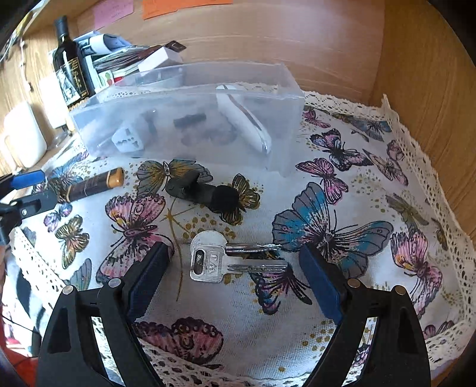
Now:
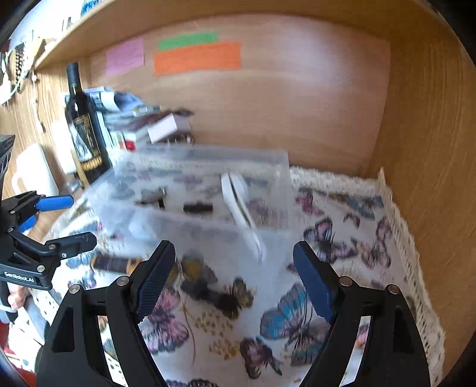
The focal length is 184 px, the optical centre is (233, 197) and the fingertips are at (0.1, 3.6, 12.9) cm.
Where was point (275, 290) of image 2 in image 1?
[287, 188]
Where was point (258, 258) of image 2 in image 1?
[262, 150]
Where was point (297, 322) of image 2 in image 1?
[320, 228]
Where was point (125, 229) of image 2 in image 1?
[110, 149]
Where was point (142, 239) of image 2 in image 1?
[127, 152]
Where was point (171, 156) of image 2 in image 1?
[162, 84]
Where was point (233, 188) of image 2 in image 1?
[229, 93]
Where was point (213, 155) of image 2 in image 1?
[206, 75]
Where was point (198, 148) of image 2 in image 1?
[190, 71]
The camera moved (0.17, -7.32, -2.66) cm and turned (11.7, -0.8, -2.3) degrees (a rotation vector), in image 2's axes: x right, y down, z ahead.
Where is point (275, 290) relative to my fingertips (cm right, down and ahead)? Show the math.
Same point in image 1: (287, 188)
Lens distortion: too large to triangulate
Depth by eye ≈ 17.4 cm
Right of the camera ≈ 4.5 cm
Down from the camera ≈ 9.9 cm
Offset = (right, down, depth) − fingertips = (4.5, 9.9, 17.4) − (0.1, 3.6, 12.9) = (4.4, 6.3, 4.5) cm
Between the fingers? no
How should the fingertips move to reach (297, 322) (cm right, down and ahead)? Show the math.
Same point in image 1: (320, 228)
Lens distortion: too large to triangulate
Depth by eye ≈ 14.3 cm
Right of the camera ≈ 6.4 cm
Down from the camera ≈ 12.4 cm
Offset = (right, down, depth) − fingertips = (6.4, 12.4, 14.3) − (0.1, 3.6, 12.9) = (6.3, 8.8, 1.4) cm
Between the fingers? no
